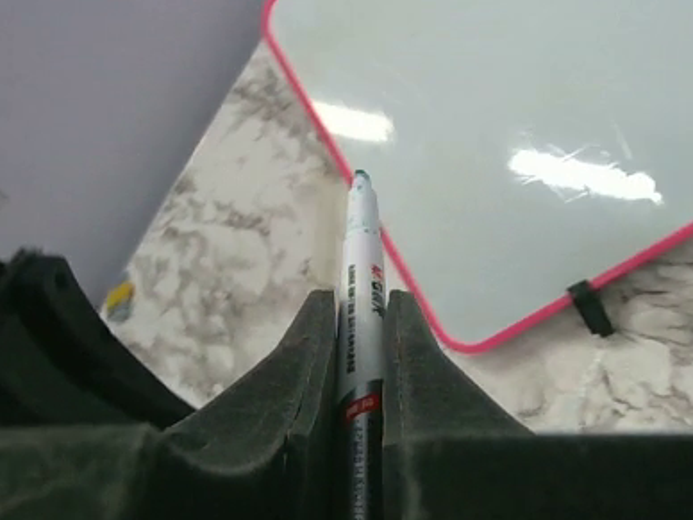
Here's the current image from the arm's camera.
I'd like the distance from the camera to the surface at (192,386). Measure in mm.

About 634 mm.

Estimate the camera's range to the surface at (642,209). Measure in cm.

Approximately 38.7 cm.

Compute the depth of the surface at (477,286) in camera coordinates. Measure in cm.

Around 43.3 cm.

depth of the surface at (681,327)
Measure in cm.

Close to 38.9 cm.

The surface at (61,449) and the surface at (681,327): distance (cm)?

Just about 40.8 cm.

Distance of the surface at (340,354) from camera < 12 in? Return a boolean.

true

